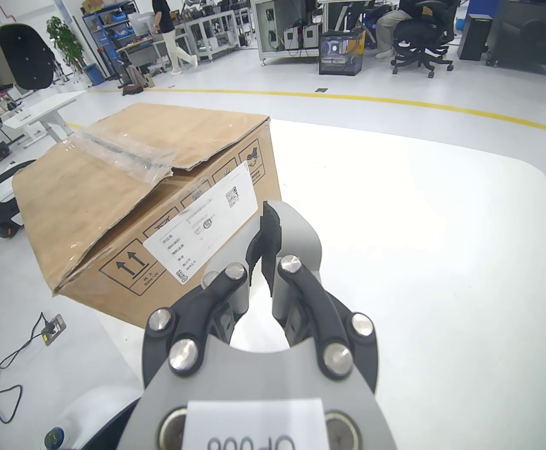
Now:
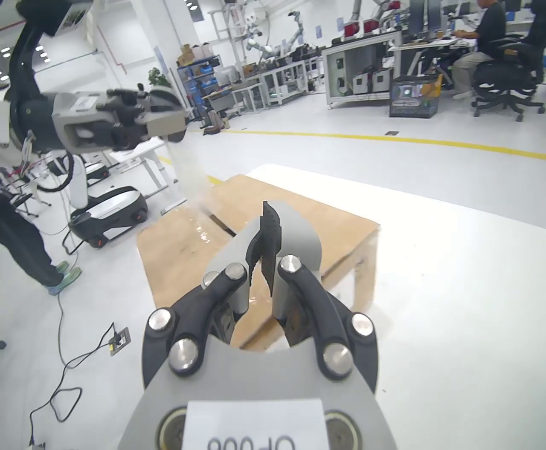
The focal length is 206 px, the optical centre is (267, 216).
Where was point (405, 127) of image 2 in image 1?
[333, 84]
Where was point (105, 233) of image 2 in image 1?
[13, 219]
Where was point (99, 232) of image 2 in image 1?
[6, 219]
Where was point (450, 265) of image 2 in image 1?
[352, 177]
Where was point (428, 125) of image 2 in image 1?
[353, 81]
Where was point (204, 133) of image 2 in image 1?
[123, 93]
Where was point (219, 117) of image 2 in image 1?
[139, 74]
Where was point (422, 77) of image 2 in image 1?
[348, 33]
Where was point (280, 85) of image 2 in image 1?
[209, 37]
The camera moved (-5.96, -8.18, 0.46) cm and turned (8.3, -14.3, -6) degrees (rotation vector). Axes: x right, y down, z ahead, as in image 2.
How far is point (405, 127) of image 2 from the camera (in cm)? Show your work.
Same point in image 1: (333, 84)
Lens distortion: too large to triangulate
Depth ~ 222.5 cm
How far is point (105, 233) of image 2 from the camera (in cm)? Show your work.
Same point in image 1: (13, 219)
Lens distortion: too large to triangulate
Depth ~ 190.1 cm
